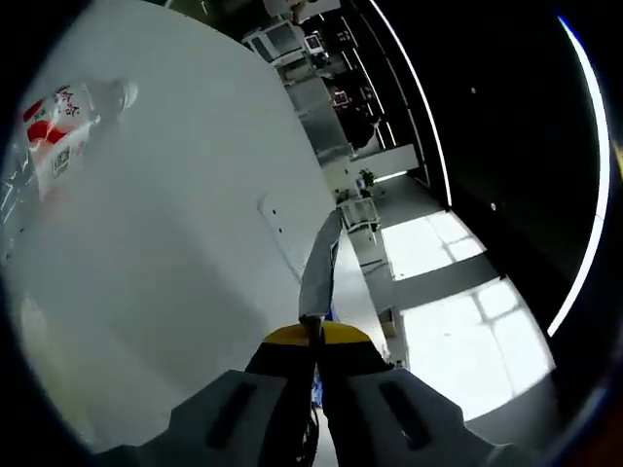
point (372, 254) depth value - 387.3 cm.
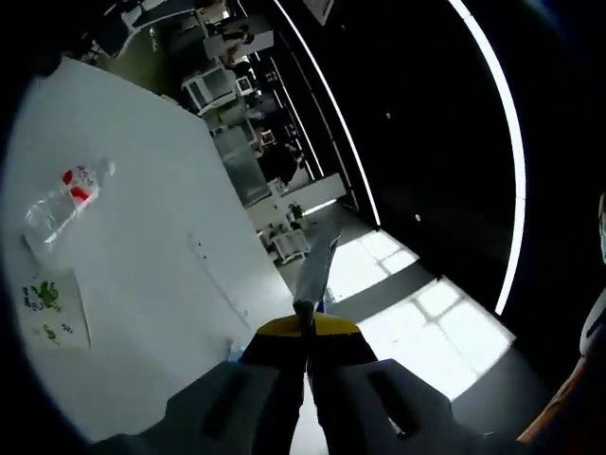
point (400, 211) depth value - 357.6 cm.
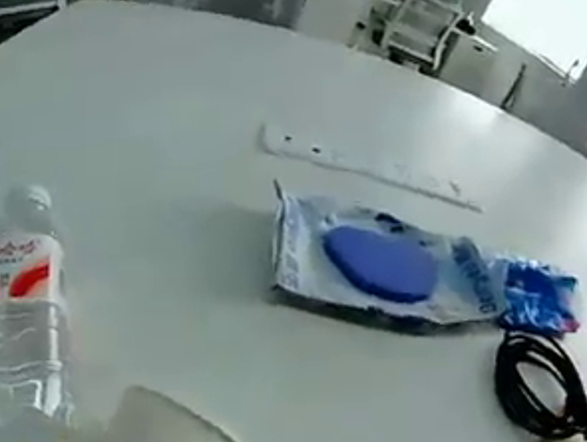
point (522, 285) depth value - 38.2 cm.
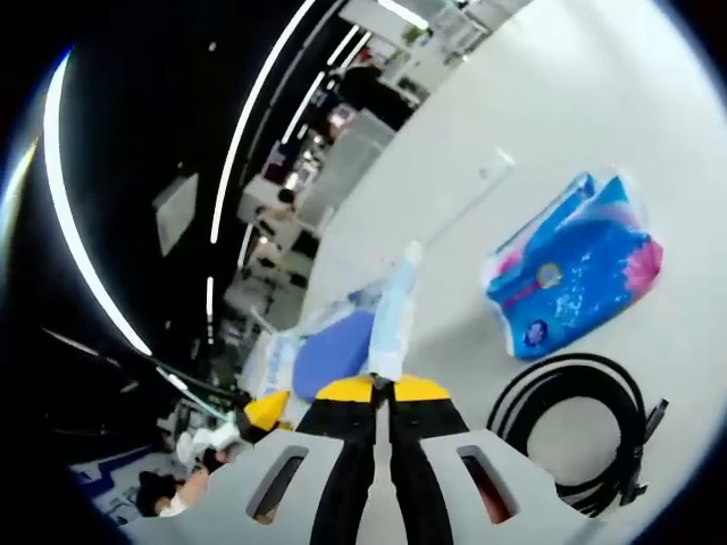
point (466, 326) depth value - 20.6 cm.
